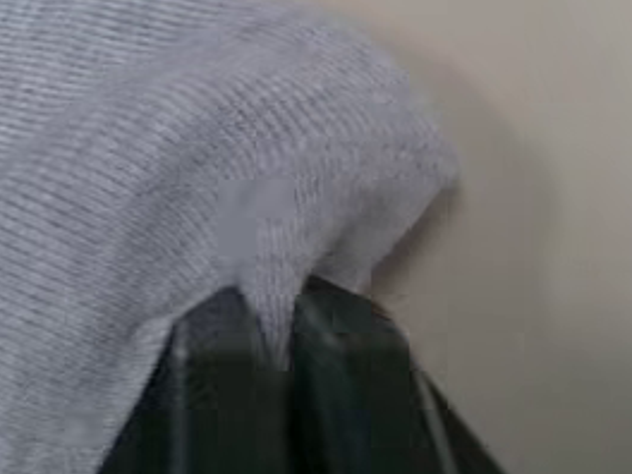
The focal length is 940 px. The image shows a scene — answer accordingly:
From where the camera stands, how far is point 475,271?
0.10 m

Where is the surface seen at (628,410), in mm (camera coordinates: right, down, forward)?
(32, 18, 99)

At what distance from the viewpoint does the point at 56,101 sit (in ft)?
0.39

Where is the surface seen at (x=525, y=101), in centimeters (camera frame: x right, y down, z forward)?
(2.4, -1.5, 10.9)

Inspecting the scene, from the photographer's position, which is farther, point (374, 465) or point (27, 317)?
point (27, 317)

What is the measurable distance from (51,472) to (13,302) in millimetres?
19

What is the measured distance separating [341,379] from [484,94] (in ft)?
0.16

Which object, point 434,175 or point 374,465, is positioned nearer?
point 374,465

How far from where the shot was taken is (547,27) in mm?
112

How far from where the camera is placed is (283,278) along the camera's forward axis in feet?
0.30

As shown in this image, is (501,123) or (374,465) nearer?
(374,465)

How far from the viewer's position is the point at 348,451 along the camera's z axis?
0.223 feet

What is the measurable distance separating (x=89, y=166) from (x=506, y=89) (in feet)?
0.16

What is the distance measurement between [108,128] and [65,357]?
27 millimetres

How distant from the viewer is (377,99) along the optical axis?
10.5 centimetres

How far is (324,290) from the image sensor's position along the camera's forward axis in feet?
0.30

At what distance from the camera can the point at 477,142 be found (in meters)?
0.11

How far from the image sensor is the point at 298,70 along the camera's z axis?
0.347ft

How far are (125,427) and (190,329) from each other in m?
0.01

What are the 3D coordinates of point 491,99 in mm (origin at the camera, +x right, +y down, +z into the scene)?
(20, -16, 110)
